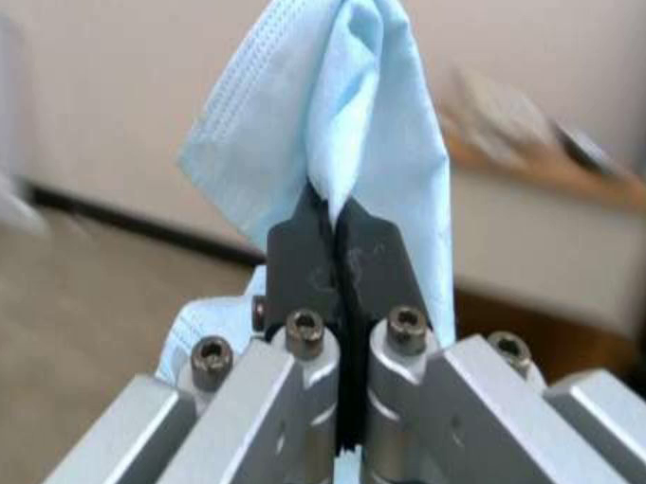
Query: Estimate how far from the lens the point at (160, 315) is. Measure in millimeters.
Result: 990mm
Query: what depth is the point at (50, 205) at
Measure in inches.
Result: 48.7in
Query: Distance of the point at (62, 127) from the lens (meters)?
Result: 1.189m
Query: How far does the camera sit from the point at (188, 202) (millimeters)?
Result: 1207mm
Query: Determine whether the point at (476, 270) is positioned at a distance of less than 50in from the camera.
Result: yes
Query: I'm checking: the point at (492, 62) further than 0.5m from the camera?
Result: yes
